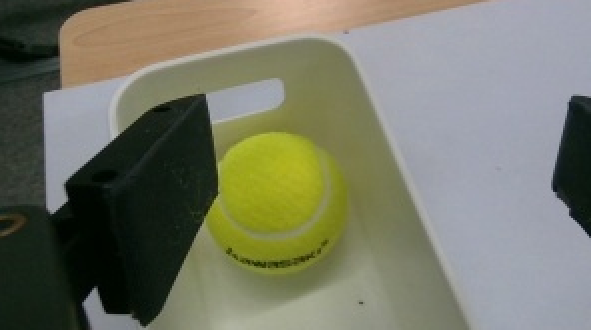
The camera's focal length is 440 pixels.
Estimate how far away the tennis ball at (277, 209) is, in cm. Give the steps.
Actual size ≈ 6.6 cm
Opposite edges: (263, 273), (295, 134)
Size in the image = √((295 − 263)² + (273 − 134)²) = 143 px
Distance from the camera = focal length × actual size ÷ size in the image = 440 × 6.6 ÷ 143 = 20.3 cm
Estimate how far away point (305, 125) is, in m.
0.225
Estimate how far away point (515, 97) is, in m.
0.302
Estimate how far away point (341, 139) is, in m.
0.220
